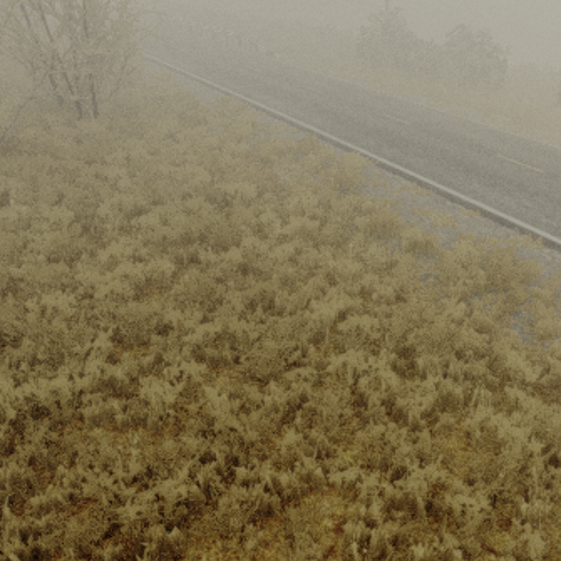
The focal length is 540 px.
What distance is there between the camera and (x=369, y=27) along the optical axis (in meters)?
31.9

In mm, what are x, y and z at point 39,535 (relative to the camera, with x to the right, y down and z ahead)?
(-2141, 2306, 5585)

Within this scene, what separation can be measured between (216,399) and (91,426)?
1.46 metres

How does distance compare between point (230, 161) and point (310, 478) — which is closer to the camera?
point (310, 478)

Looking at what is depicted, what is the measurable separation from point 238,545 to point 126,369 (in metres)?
2.78

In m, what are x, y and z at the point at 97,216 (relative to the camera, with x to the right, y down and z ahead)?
(-3.53, -1.33, 11.41)

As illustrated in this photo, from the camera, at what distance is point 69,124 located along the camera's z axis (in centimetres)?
1735

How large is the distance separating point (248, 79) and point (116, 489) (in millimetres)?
22972

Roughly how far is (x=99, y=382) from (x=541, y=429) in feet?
17.6

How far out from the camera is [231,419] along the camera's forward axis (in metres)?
5.88

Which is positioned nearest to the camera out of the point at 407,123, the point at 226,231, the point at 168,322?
the point at 168,322

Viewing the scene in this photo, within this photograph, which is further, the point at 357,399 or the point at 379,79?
the point at 379,79

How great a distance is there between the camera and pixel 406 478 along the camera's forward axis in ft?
19.4

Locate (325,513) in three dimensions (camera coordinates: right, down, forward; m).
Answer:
(0.50, 2.32, 5.58)

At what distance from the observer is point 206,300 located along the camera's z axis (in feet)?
27.3

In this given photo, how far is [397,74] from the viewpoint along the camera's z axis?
30.8 meters

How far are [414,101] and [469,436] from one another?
21.1 metres

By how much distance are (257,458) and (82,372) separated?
2.52 metres

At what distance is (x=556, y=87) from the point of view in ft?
87.7

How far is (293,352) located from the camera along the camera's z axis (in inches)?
291

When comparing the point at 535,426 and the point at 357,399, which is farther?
the point at 357,399

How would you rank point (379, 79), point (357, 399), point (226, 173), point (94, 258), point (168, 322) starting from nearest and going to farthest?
point (357, 399) → point (168, 322) → point (94, 258) → point (226, 173) → point (379, 79)
